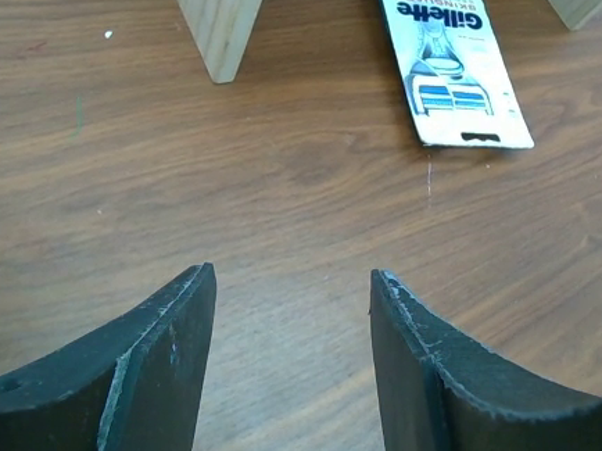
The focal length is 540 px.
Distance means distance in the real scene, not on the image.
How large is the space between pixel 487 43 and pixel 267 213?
9.87 inches

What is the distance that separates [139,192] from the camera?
0.317 metres

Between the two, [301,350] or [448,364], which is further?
[301,350]

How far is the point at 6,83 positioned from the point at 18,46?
0.095 ft

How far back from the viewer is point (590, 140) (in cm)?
46.7

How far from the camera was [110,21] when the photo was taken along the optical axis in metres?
0.357

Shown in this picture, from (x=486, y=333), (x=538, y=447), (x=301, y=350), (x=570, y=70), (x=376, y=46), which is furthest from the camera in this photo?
(x=570, y=70)

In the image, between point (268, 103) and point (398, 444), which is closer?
point (398, 444)

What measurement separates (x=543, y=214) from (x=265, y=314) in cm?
23.9

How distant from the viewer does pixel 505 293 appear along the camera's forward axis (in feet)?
1.218

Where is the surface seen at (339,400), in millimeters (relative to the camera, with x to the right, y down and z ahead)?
(22, 97, 306)

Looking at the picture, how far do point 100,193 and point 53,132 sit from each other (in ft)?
0.155

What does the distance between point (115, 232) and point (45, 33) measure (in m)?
0.142

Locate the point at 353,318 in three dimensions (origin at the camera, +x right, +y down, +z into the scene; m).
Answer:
(0.032, 0.055, 0.328)

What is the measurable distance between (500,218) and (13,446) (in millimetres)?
388

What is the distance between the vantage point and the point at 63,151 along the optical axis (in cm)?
31.2

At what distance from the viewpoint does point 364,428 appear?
0.305 metres

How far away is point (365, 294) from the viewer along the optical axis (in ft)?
1.107

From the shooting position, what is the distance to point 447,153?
0.406m

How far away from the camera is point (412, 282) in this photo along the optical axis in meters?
0.351

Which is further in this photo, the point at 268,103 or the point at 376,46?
the point at 376,46

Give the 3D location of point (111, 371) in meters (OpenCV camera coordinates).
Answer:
(-0.028, 0.021, 0.081)

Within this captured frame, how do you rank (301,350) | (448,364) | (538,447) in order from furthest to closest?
(301,350)
(448,364)
(538,447)
